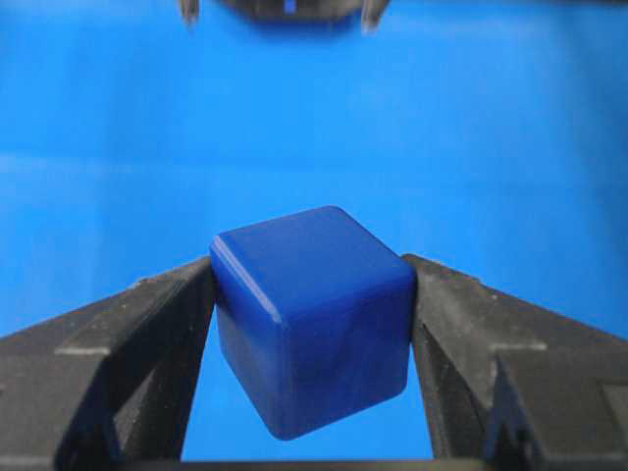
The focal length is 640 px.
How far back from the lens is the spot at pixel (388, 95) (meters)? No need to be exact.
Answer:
0.56 m.
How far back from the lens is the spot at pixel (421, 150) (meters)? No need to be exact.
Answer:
0.53 m.
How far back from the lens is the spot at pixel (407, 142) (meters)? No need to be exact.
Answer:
0.53 m.
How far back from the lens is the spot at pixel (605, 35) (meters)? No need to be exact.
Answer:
0.61 m.
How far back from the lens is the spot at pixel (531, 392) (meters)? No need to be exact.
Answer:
0.08 m.
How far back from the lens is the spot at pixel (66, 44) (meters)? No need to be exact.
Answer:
0.58 m.
